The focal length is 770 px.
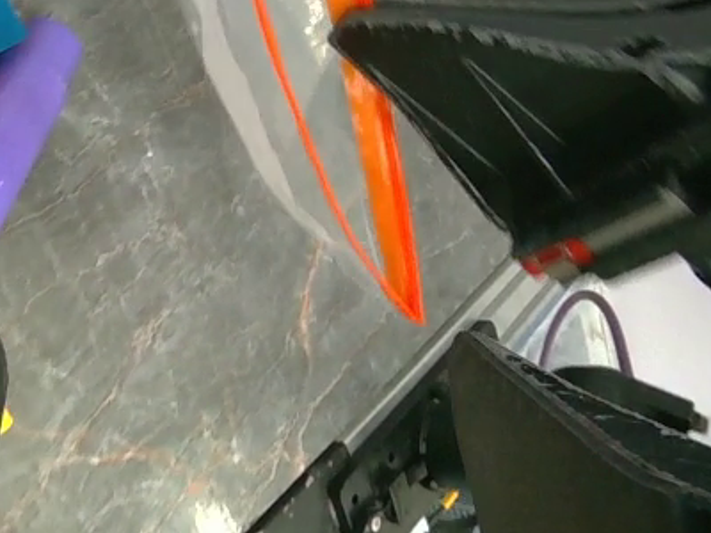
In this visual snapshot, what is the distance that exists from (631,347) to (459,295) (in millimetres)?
285

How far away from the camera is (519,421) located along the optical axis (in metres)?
0.117

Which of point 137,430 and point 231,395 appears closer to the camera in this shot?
point 137,430

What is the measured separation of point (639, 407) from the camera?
1.357ft

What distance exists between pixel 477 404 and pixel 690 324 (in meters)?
0.647

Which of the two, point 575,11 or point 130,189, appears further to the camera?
point 130,189

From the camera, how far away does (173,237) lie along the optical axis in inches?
13.77

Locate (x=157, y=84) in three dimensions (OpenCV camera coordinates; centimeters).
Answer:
(-9.1, -8.4, 34.2)

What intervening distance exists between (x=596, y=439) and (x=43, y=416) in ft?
0.832

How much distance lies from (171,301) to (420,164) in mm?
226

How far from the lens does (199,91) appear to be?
363mm

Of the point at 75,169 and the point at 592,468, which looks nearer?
the point at 592,468

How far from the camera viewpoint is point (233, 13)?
0.382 metres

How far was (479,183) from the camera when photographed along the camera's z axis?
0.238 m

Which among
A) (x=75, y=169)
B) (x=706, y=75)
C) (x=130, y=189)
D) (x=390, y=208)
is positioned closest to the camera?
(x=706, y=75)

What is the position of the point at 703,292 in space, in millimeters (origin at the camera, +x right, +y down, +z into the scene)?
(292, 22, 707)

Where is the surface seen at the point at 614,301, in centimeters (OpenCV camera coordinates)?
(23.5, 3.2, 75.6)

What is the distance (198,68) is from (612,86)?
8.56 inches

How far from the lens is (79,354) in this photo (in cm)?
30.8

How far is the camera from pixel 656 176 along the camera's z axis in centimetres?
20.6

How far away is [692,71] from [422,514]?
14.66 inches

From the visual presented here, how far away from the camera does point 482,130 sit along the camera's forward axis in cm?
22.7

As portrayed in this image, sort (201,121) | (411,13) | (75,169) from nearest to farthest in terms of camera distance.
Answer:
(411,13) → (75,169) → (201,121)
